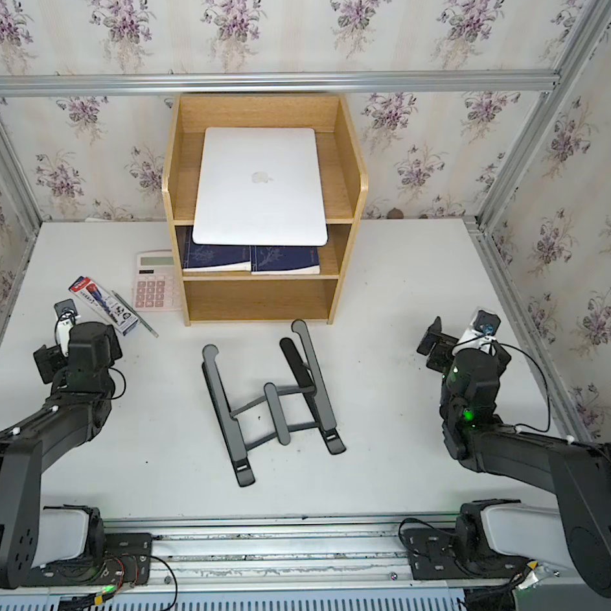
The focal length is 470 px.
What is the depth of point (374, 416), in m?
0.894
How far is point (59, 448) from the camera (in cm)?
56.3
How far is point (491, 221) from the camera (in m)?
1.252
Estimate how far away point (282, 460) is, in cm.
84.9
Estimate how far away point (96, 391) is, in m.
0.710
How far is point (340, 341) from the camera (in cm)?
102.9
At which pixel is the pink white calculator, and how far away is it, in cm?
(155, 281), 108.1 cm
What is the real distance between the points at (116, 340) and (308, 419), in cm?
39.0
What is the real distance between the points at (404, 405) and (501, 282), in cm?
45.3
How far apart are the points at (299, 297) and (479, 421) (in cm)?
45.1
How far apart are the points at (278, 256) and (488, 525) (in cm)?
53.3
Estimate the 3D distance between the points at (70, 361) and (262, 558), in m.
0.439
